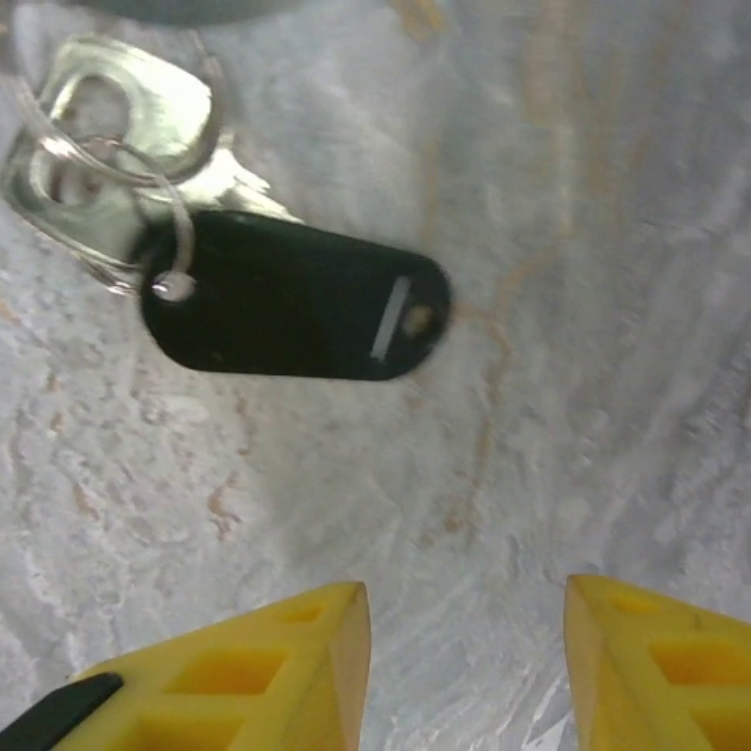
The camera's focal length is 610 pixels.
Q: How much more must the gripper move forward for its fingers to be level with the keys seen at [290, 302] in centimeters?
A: 1.4cm along the approach axis.
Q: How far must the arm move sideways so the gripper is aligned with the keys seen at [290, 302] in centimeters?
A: Around 2.6cm left.
